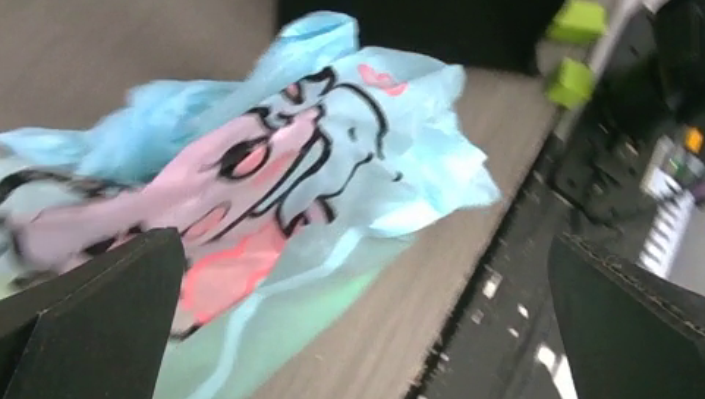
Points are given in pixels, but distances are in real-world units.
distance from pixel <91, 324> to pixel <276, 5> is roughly 0.386 m
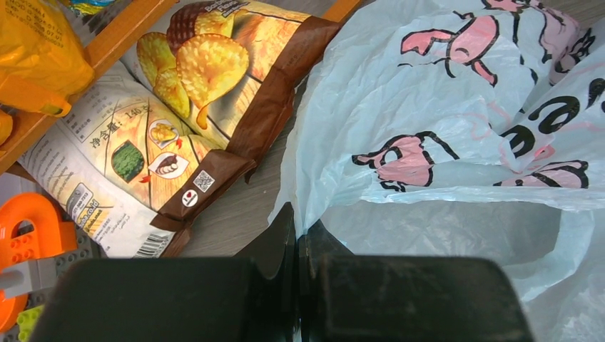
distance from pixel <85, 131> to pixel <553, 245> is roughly 0.409 m
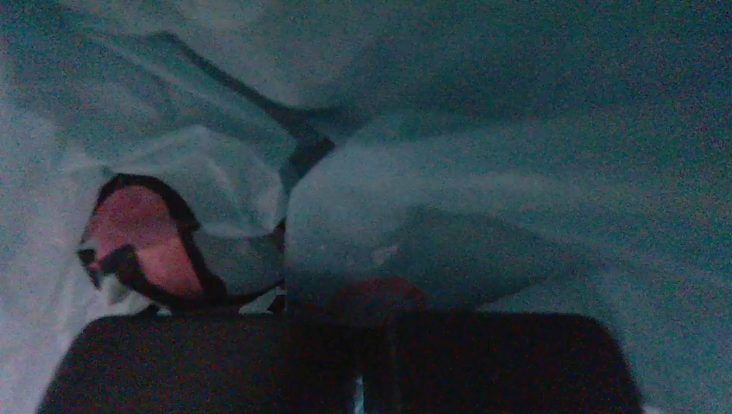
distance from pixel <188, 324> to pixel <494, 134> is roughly 0.078 m
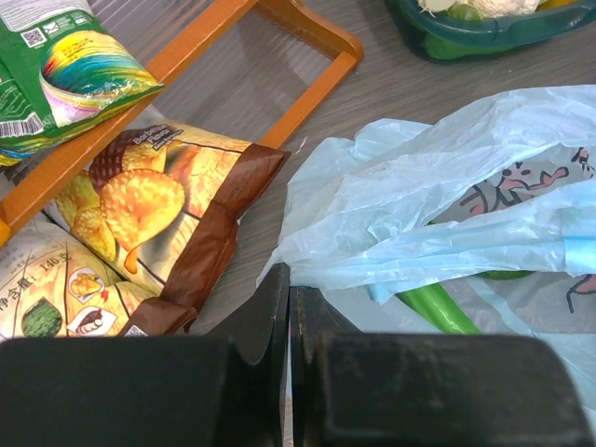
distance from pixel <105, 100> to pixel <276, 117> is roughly 0.209 m
